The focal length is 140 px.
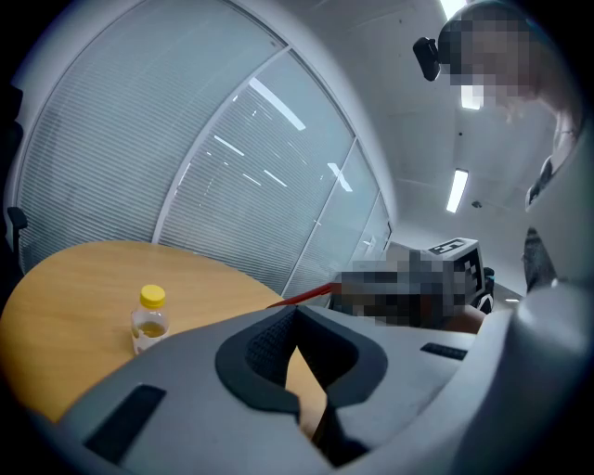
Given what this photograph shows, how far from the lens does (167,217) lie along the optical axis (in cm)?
60.5

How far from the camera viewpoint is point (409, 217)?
3.346m

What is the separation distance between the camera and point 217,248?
2.773 feet

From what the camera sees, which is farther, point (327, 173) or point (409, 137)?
point (409, 137)

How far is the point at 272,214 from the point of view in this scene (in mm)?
1033

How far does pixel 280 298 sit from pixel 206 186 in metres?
0.769

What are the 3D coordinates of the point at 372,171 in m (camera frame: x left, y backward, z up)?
(-1.082, -1.768, 0.956)

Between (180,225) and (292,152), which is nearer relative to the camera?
(180,225)

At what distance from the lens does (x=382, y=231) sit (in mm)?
2869

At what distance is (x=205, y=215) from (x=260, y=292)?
1.809 ft

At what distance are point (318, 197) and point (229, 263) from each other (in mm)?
951

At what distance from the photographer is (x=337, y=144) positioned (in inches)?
47.67

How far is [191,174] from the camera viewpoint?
2.044 ft

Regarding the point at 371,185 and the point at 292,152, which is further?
the point at 371,185

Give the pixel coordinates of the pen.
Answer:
(304, 295)

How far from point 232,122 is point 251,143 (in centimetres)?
17.3

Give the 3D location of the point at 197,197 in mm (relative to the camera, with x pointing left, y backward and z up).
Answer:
(568, -682, 229)

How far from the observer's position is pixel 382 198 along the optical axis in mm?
2286
